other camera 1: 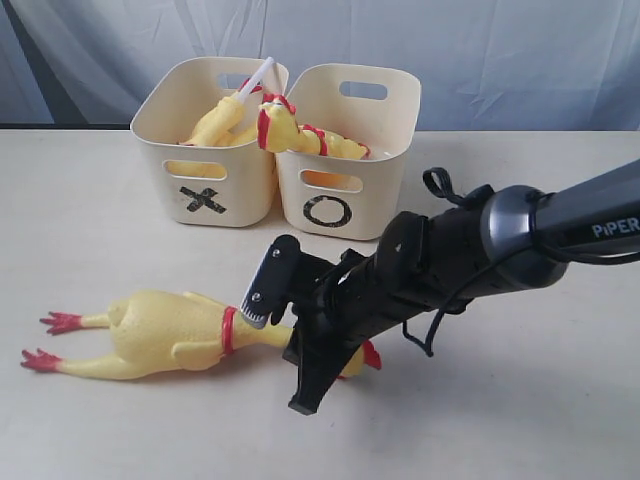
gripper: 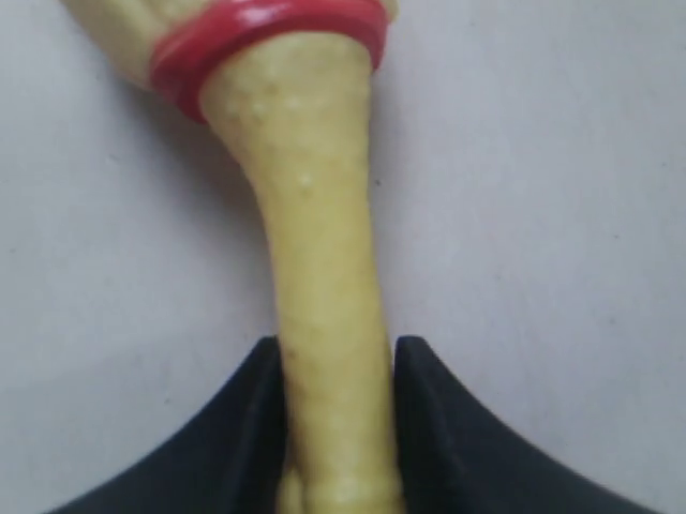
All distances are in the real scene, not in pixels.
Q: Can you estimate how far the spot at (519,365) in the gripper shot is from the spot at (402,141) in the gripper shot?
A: ~7 cm
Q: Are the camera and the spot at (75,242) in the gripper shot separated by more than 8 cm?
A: Yes.
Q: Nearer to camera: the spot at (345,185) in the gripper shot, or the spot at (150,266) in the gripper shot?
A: That's the spot at (345,185) in the gripper shot.
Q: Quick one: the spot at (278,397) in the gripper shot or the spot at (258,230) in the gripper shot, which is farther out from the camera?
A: It would be the spot at (258,230) in the gripper shot.
